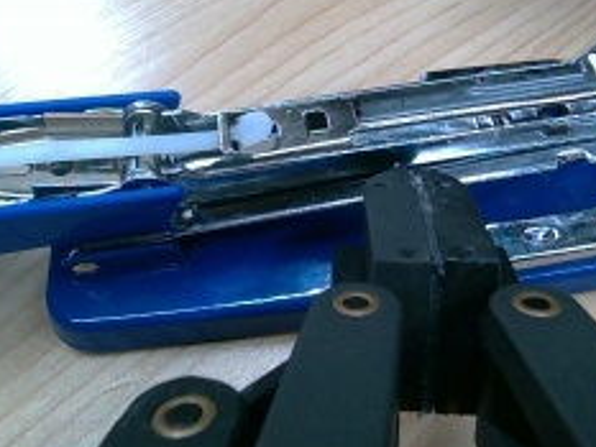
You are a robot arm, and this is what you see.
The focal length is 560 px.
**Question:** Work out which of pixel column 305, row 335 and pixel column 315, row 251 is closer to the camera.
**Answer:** pixel column 305, row 335

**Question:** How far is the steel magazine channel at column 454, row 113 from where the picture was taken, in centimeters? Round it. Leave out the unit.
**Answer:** 10

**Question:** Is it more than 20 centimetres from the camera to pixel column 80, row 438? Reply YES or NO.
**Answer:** NO

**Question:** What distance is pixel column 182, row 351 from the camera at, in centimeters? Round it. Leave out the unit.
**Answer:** 12

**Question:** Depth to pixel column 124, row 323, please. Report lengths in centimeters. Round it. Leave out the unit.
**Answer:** 11

